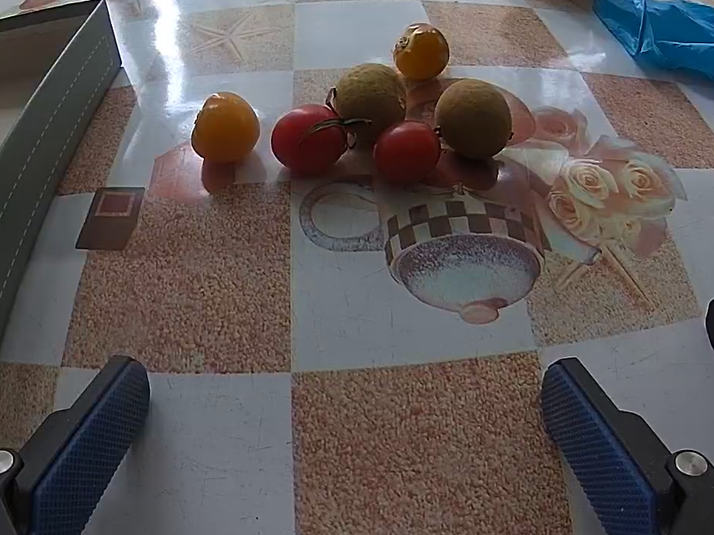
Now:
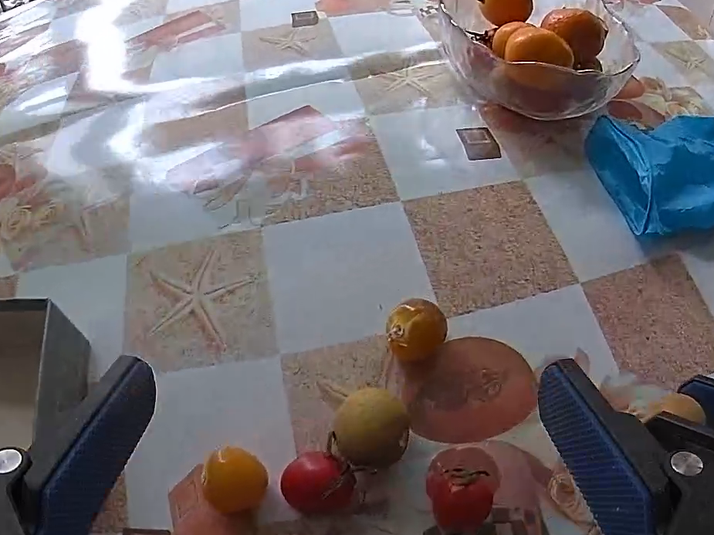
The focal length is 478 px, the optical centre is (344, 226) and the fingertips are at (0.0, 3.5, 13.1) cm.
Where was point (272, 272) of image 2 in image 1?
[299, 26]
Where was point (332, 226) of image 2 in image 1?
[357, 6]
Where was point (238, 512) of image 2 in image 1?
[220, 163]
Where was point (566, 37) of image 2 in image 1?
out of view
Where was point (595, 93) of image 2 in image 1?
out of view
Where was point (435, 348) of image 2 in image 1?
[437, 75]
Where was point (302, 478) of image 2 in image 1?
[295, 117]
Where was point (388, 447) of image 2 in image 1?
[383, 107]
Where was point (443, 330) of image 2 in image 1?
[445, 59]
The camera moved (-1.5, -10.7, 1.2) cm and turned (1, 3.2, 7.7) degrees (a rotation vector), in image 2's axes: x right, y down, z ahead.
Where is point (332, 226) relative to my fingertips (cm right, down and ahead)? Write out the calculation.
Match in image 1: (357, 6)
Lens distortion: too large to triangulate
Depth ~ 21.4 cm
Right of the camera = (x - centre x) * depth / focal length = (332 - 344) * 21.4 / 478 = -0.5 cm
Down from the camera = (y - centre y) * depth / focal length = (226 - 226) * 21.4 / 478 = 0.0 cm
Offset = (right, down, depth) - fingertips = (-0.5, 0.0, 21.4) - (0.0, 3.5, 13.1) = (-0.5, -3.5, 8.3) cm
Would the fingertips close on that exact spot? no
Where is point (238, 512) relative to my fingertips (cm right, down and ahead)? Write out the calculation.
Match in image 1: (220, 163)
Lens distortion: too large to triangulate
Depth ~ 14.0 cm
Right of the camera ~ -3.7 cm
Down from the camera ~ 9.8 cm
Offset = (right, down, depth) - fingertips = (-3.7, 9.8, 14.0) - (0.0, 3.5, 13.1) = (-3.7, 6.3, 0.9) cm
Would the fingertips close on that exact spot? no
